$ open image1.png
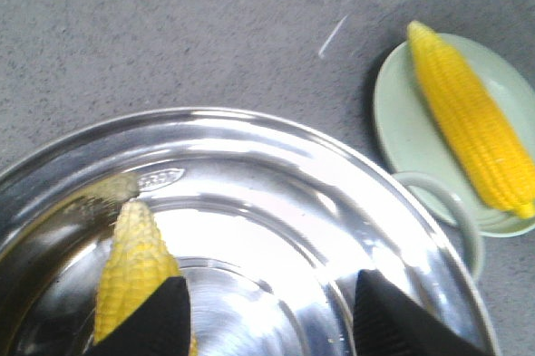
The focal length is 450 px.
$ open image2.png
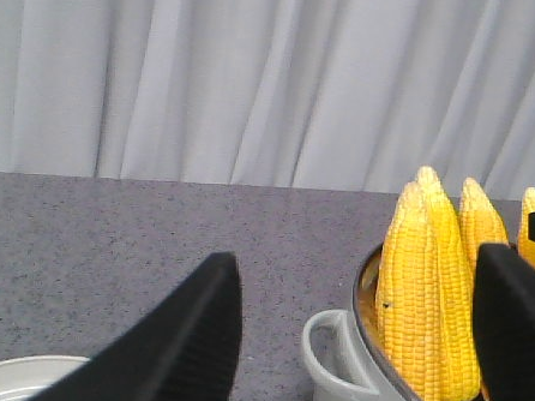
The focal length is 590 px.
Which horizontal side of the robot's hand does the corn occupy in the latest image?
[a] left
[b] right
[b]
